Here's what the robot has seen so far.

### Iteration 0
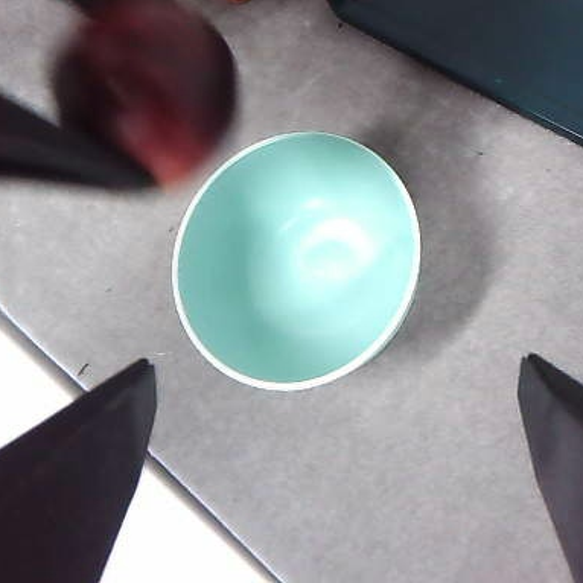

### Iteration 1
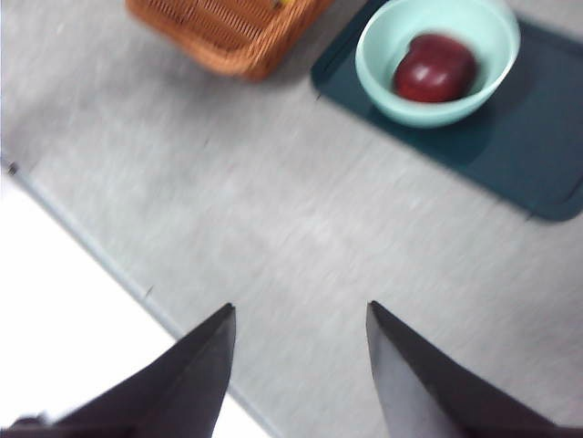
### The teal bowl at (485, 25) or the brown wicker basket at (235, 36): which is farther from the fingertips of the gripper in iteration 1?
The brown wicker basket.

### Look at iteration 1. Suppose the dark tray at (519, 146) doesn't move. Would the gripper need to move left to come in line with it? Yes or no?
No.

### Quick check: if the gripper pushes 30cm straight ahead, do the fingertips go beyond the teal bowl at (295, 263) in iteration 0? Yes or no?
Yes.

